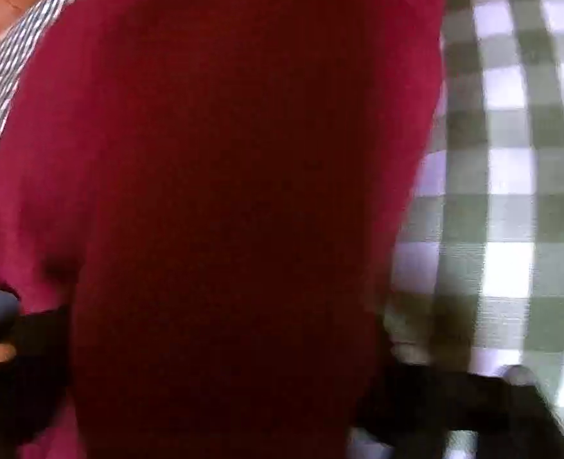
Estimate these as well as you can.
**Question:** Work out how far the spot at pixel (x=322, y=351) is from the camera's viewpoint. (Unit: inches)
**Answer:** About 3.3 in

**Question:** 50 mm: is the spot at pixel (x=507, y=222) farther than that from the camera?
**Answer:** Yes

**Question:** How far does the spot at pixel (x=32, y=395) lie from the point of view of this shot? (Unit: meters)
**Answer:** About 0.070 m

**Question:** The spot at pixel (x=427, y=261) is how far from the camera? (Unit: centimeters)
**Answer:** About 11.7 cm

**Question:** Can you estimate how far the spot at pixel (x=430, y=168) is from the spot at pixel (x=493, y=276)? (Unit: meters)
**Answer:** About 0.041 m

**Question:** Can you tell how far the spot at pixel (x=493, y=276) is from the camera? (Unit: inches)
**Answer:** About 4.1 in

